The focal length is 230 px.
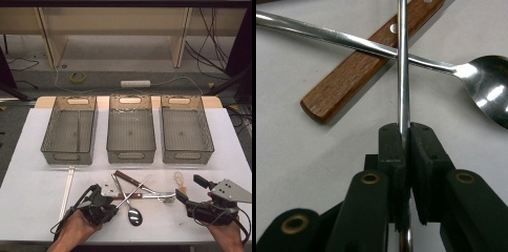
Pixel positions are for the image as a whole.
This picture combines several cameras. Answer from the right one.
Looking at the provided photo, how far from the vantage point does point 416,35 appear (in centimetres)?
13.0

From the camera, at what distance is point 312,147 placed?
0.111m

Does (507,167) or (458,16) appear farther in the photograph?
(458,16)

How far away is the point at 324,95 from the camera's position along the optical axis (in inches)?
4.25

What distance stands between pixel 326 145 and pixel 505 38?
12.1cm

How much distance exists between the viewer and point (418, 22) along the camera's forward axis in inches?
4.84

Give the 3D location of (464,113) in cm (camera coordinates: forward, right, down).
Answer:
(12.1, 4.4, -0.6)

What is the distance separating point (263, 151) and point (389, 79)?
0.239 ft

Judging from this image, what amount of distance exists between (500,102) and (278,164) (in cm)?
11.1

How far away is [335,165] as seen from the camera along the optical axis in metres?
0.110

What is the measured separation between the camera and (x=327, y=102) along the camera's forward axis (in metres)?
0.108

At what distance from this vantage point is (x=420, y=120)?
4.64 inches

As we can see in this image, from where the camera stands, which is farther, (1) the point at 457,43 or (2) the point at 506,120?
(1) the point at 457,43

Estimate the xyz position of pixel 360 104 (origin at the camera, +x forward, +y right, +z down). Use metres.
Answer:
(0.118, -0.011, -0.011)

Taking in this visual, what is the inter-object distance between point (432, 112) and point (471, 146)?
26 millimetres

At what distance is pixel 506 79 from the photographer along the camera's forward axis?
0.113 meters

